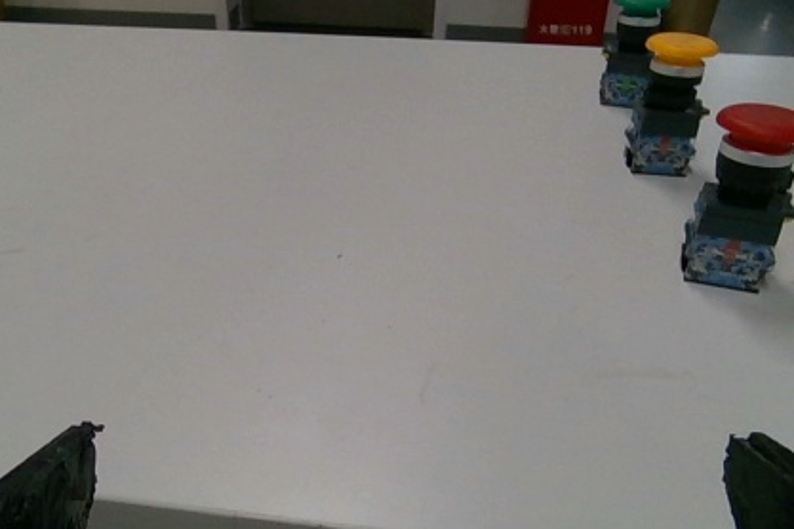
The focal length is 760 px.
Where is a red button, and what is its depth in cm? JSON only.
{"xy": [762, 128], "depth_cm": 29.0}
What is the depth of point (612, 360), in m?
0.288
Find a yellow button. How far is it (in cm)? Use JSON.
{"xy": [676, 48], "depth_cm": 40.9}
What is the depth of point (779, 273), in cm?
34.2
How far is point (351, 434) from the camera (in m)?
0.254
